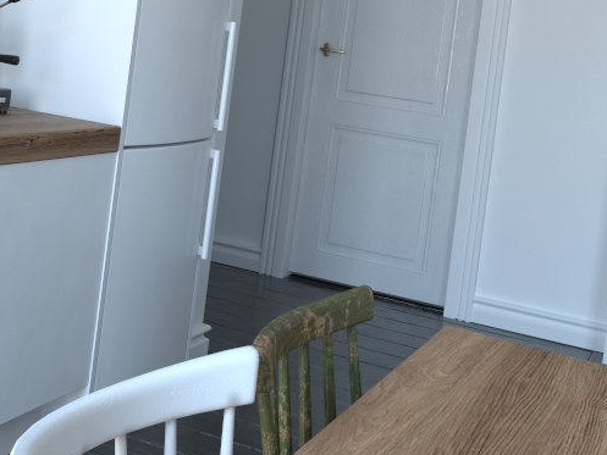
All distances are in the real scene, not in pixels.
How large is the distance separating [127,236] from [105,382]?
1.40ft

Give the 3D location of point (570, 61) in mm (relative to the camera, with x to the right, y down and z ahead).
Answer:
(1170, -724, 4738)

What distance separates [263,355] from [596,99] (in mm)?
3699

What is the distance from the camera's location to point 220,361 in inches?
50.2

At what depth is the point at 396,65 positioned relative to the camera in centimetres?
508

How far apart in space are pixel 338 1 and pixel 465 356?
353 centimetres

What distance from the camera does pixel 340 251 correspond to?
5.31 metres

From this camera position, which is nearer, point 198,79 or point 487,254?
point 198,79

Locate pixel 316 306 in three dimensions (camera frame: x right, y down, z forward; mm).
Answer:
(19, 114, 1652)

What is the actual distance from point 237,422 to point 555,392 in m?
1.82

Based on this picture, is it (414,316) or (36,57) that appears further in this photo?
(414,316)

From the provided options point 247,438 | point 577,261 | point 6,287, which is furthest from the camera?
point 577,261

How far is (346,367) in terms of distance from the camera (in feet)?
13.5

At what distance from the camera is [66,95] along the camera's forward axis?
3.07 metres

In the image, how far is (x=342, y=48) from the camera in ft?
16.9

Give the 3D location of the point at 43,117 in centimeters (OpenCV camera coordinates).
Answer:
(-73, -30, 297)

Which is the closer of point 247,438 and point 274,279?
point 247,438

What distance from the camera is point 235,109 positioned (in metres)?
5.35

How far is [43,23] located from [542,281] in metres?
2.70

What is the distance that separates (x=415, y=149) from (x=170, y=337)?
1.97 meters

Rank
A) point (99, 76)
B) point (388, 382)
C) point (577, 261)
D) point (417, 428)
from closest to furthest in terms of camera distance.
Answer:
point (417, 428) < point (388, 382) < point (99, 76) < point (577, 261)

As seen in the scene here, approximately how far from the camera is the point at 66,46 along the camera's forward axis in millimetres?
3052

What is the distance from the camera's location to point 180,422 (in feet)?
11.0
